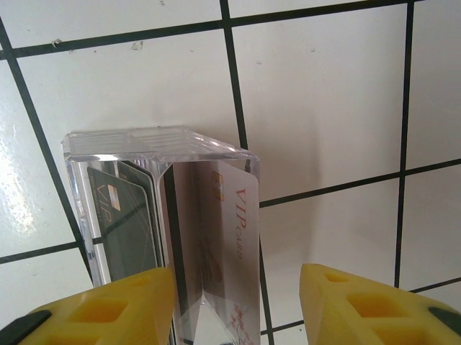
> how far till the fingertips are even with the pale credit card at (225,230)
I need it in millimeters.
Roughly 27 mm
